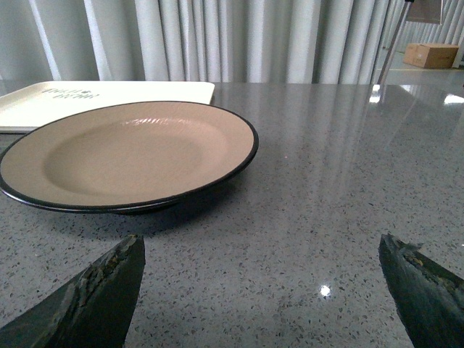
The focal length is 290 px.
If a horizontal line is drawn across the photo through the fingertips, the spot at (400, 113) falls above it.
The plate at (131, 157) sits 11.8 inches from the camera.
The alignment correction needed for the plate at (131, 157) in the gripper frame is 4.5 inches to the left and 2.5 inches down.
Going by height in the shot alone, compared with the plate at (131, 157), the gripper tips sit lower.
